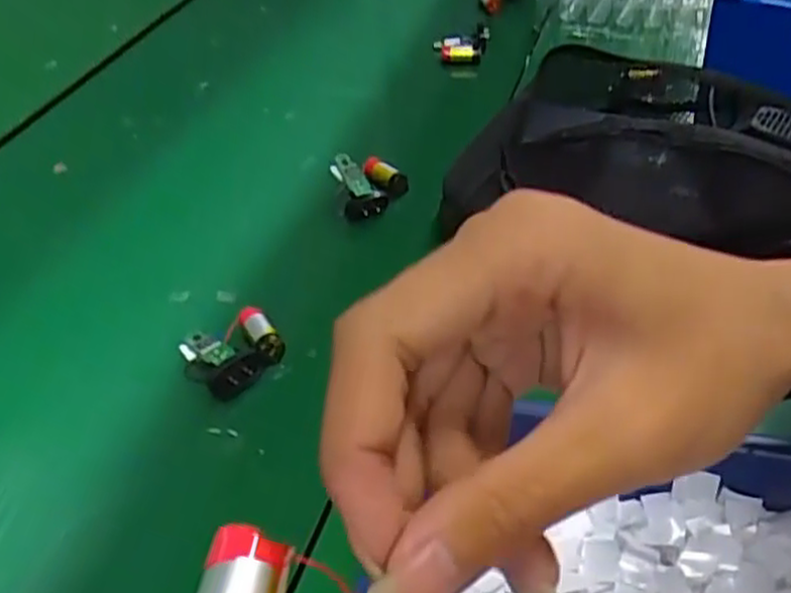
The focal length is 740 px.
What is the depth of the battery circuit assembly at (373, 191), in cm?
54.3
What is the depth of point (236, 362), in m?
0.419
